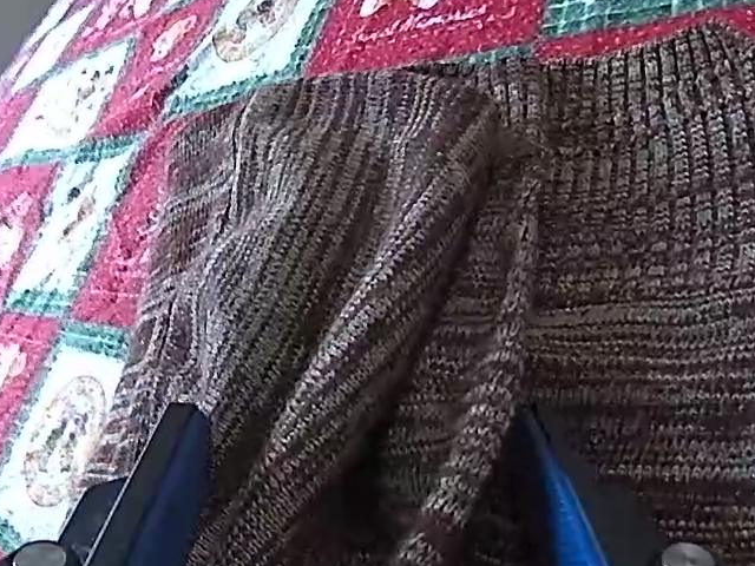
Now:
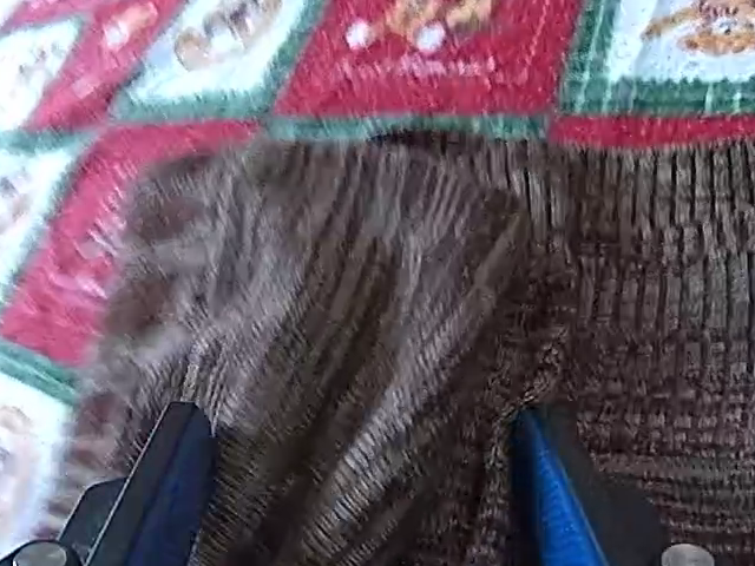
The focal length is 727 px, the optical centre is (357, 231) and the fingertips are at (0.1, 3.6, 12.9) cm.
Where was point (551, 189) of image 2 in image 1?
[529, 93]
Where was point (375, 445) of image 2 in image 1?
[364, 297]
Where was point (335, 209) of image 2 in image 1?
[332, 125]
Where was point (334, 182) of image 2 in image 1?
[332, 105]
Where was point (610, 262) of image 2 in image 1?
[586, 148]
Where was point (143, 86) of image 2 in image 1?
[188, 84]
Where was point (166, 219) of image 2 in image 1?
[198, 165]
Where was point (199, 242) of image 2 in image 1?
[224, 176]
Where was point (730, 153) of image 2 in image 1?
[690, 40]
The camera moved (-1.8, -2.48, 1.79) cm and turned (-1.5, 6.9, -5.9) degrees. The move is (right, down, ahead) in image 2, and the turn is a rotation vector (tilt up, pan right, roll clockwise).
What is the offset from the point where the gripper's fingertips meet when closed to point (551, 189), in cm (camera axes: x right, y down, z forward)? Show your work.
Match in image 1: (529, 93)
Lens distortion: small
With the camera's turn undone = (529, 93) rotated by (1.5, -6.9, 5.9) degrees = (453, 90)
Disparity in y = 90 − 189 = -99 px
Pixels from centre = 90 − 231 = -141 px
Depth = (focal length × move down − pixels from centre × move ahead) / disparity = (727 × (-2.48) − (-141) × 1.79) / (-99) = (-1802.96 − (-252.39)) / (-99) = -1550.57 / (-99) = 15.7 cm
Right of the camera = (x − centre x) × depth / focal length = (551 − 357) × 15.7 / 727 = 4.2 cm
Down from the camera = (y − centre y) × depth / focal length = (189 − 231) × 15.7 / 727 = -0.9 cm
Offset = (right, down, depth) − fingertips = (4.2, -0.9, 15.7) − (0.1, 3.6, 12.9) = (4.1, -4.5, 2.8) cm
Between the fingers? no
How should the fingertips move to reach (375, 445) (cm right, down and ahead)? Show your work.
Match in image 1: (364, 297)
Lens distortion: small
With the camera's turn undone = (364, 297) rotated by (1.5, -6.9, 5.9) degrees = (270, 274)
Disparity in y = 274 − 445 = -171 px
Pixels from centre = 274 − 231 = 43 px
Depth = (focal length × move down − pixels from centre × move ahead) / disparity = (727 × (-2.48) − 43 × 1.79) / (-171) = (-1802.96 − 76.97) / (-171) = -1879.93 / (-171) = 11.0 cm
Right of the camera = (x − centre x) × depth / focal length = (375 − 357) × 11.0 / 727 = 0.3 cm
Down from the camera = (y − centre y) × depth / focal length = (445 − 231) × 11.0 / 727 = 3.2 cm
Offset = (right, down, depth) − fingertips = (0.3, 3.2, 11.0) − (0.1, 3.6, 12.9) = (0.2, -0.4, -1.9) cm
Between the fingers? yes
